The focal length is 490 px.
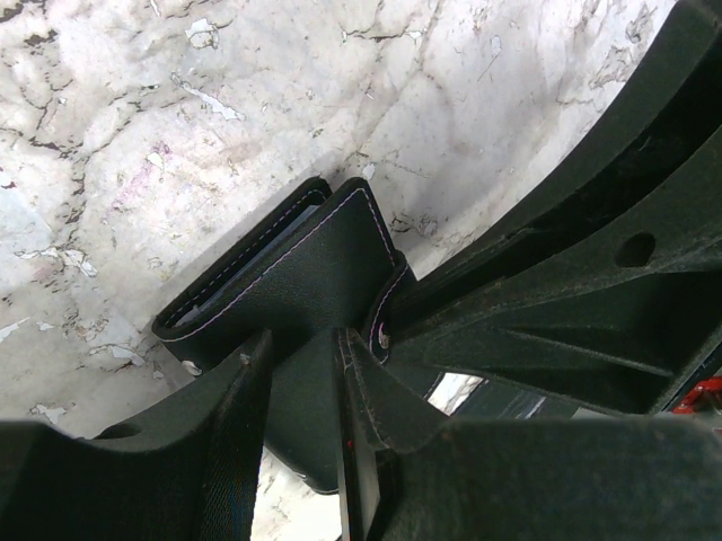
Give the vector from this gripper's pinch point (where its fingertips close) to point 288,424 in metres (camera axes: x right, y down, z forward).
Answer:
(-0.007, 0.032, 0.017)

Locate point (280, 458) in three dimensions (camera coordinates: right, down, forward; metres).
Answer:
(-0.029, 0.067, 0.171)

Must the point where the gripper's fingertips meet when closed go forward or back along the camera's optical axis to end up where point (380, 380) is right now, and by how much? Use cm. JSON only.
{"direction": "back", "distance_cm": 4.9}

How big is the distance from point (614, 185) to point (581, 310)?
0.116ft

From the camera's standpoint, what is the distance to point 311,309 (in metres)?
0.15

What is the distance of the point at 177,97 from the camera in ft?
0.41

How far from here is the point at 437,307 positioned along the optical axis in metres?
0.17

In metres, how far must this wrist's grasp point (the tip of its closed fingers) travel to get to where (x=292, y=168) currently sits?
0.05

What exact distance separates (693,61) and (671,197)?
33mm

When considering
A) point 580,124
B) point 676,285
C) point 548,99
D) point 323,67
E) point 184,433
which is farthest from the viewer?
point 580,124

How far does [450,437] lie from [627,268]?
10.0cm

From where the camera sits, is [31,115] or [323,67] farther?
[323,67]

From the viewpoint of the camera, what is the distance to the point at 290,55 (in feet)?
0.48

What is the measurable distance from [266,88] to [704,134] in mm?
116

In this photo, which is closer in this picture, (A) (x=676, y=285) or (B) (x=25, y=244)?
(B) (x=25, y=244)

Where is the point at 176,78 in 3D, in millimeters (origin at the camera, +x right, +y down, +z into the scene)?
(-48, -50, 125)

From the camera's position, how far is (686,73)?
11.8 cm

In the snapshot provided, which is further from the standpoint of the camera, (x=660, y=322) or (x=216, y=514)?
(x=660, y=322)

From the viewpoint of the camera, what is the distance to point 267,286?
143 millimetres

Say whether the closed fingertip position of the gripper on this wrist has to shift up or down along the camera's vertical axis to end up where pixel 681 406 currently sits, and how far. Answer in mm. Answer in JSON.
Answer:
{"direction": "down", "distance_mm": 19}

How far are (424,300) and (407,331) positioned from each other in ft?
0.04

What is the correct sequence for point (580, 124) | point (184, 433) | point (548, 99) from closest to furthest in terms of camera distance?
point (184, 433)
point (548, 99)
point (580, 124)

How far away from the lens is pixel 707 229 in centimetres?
10.3

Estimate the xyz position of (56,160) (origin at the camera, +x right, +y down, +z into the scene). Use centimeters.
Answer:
(-7.2, -2.6, 11.1)

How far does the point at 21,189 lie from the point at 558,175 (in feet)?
0.46

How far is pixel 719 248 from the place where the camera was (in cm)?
11.1

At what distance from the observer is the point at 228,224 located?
5.76 inches
